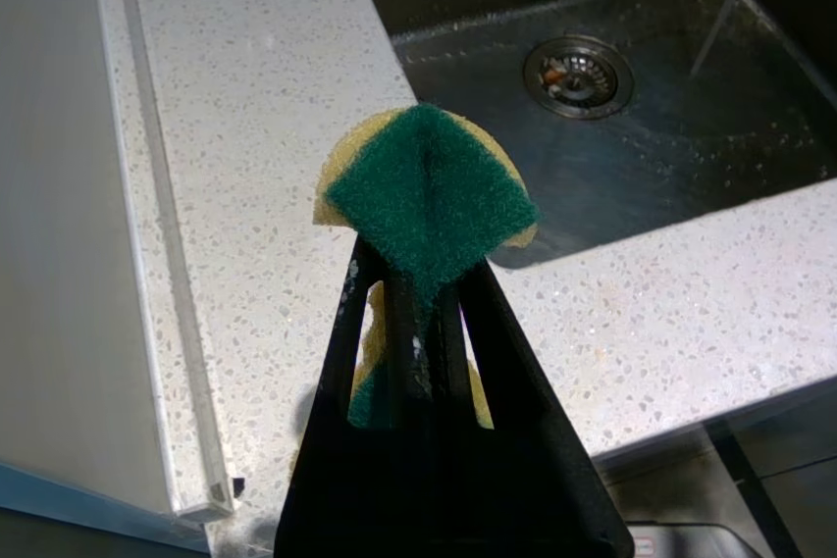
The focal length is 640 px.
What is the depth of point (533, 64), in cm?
70.6
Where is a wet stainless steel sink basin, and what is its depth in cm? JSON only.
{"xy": [835, 87], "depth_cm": 67.8}
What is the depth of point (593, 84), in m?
0.69
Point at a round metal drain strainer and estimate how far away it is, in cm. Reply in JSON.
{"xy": [578, 77], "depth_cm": 69.7}
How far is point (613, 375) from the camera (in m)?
0.31
